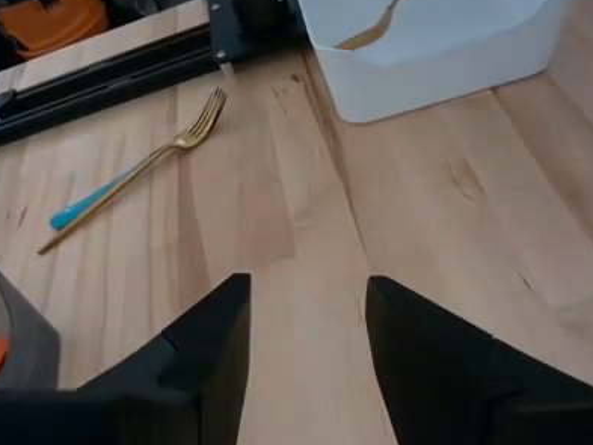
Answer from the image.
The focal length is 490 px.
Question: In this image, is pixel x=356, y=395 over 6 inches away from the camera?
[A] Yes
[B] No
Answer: [A]

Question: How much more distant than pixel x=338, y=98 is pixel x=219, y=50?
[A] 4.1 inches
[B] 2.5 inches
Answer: [A]

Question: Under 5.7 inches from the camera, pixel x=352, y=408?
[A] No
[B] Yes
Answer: [A]

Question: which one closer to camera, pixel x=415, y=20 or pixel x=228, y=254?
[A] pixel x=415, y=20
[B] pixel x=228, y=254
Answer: [B]

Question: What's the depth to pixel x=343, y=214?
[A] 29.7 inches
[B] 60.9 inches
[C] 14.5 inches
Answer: [C]

